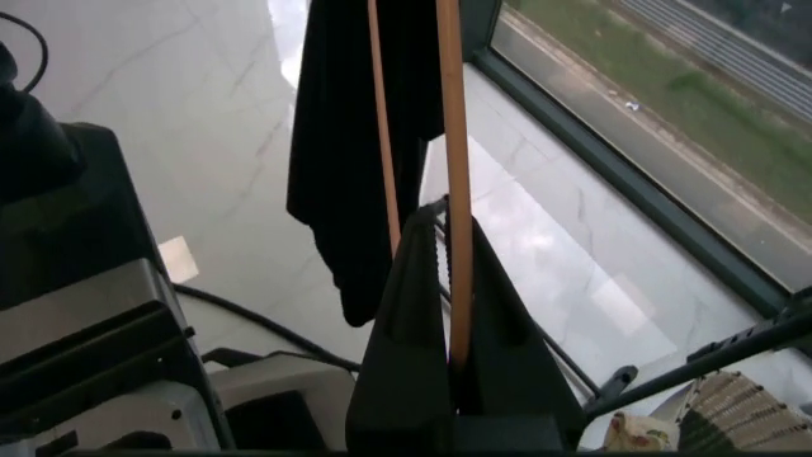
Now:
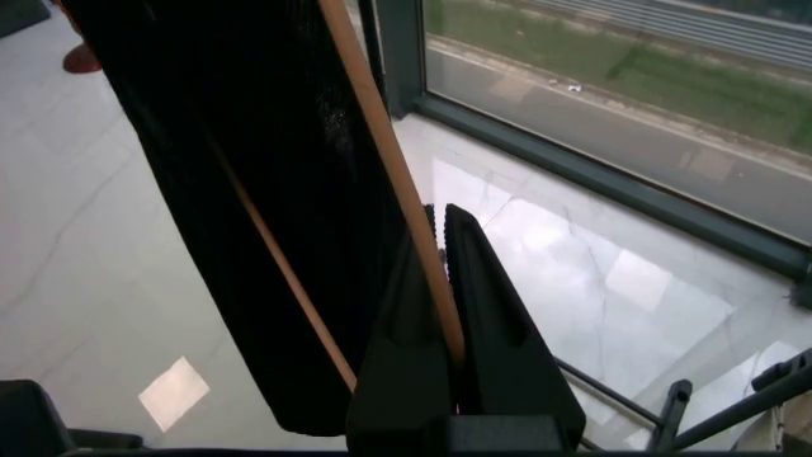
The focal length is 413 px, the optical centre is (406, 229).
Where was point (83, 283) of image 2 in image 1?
[128, 129]
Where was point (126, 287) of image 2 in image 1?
[165, 145]
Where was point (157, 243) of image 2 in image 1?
[203, 116]
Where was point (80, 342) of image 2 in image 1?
hidden
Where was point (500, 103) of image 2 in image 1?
[557, 91]
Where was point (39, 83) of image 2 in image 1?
out of view
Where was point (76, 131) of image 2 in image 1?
out of view
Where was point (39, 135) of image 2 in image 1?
out of view
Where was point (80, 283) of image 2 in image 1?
[126, 129]
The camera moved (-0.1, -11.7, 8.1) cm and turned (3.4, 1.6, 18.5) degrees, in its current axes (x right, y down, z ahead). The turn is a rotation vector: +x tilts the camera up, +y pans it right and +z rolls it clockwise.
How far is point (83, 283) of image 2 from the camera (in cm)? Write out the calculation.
Same point in image 1: (128, 129)
Lens distortion: small
Without the rotation = (128, 129) rotated by (-3.4, -1.6, -18.5) degrees = (99, 248)
Disparity in y = 248 - 283 = -35 px
Pixels from centre = 248 - 229 = 19 px
Depth = (focal length * move down - pixels from centre * move ahead) / disparity = (413 * (-11.7) - 19 * 8.1) / (-35) = (-4832.1 - 153.9) / (-35) = -4986 / (-35) = 142.5 cm
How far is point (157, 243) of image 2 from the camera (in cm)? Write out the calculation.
Same point in image 1: (203, 116)
Lens distortion: small
Without the rotation = (203, 116) rotated by (-3.4, -1.6, -18.5) degrees = (169, 212)
Disparity in y = 212 - 243 = -31 px
Pixels from centre = 212 - 229 = -17 px
Depth = (focal length * move down - pixels from centre * move ahead) / disparity = (413 * (-11.7) - (-17) * 8.1) / (-31) = (-4832.1 - (-137.7)) / (-31) = -4694.4 / (-31) = 151.4 cm
